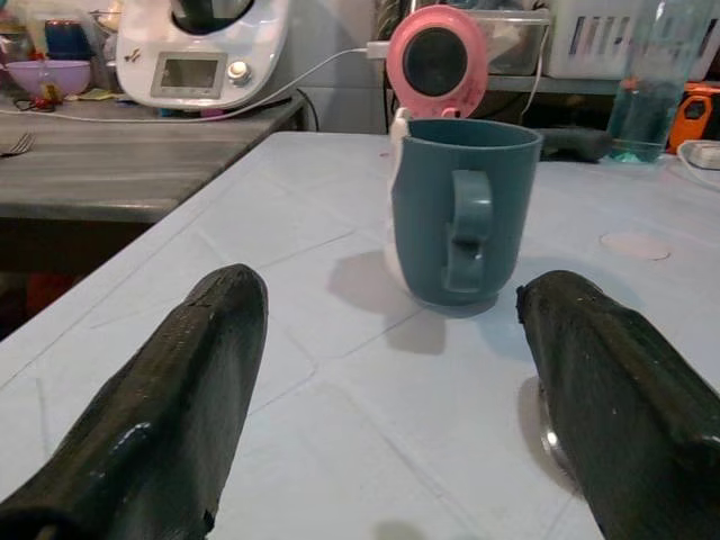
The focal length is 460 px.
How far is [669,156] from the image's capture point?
57.5cm

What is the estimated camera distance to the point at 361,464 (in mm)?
164

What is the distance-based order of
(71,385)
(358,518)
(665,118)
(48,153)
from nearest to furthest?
(358,518) → (71,385) → (665,118) → (48,153)

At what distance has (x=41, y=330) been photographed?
0.24 meters

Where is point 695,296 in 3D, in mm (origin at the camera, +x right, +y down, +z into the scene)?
(202, 20, 269)

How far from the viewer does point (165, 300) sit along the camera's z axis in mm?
268

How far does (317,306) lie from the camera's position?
0.26 m

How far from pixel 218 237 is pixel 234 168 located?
0.21 metres

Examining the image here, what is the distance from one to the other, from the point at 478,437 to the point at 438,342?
0.199ft

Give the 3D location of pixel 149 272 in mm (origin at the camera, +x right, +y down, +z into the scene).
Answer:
(-137, 7, 299)

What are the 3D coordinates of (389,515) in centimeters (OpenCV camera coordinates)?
(1.1, 8.2, 14.7)

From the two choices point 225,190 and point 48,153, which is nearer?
point 225,190

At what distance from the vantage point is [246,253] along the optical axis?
0.32m

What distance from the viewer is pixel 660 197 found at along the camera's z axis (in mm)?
439

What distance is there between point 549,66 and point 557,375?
653 mm

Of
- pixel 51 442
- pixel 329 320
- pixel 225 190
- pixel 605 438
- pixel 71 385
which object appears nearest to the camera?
pixel 605 438

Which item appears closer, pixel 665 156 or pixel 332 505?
pixel 332 505

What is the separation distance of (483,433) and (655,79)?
1.718ft

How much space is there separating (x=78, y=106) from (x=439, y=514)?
3.473 feet

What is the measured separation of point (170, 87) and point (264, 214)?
51.3cm

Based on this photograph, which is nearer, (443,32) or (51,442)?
(51,442)

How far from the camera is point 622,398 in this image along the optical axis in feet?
0.21

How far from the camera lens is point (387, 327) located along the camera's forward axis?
0.24 m
